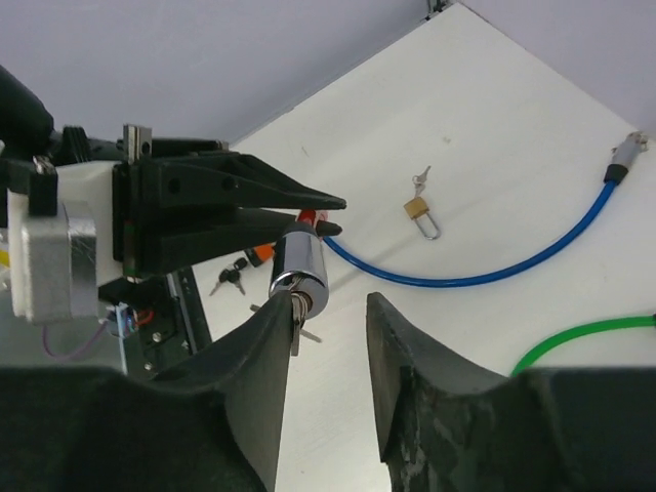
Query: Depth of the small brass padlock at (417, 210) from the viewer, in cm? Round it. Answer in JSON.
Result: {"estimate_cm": 61}
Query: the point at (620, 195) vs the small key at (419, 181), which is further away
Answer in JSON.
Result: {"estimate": "small key at (419, 181)"}
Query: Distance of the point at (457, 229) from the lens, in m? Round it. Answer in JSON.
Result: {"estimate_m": 0.58}
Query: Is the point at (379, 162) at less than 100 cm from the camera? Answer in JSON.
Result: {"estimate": true}
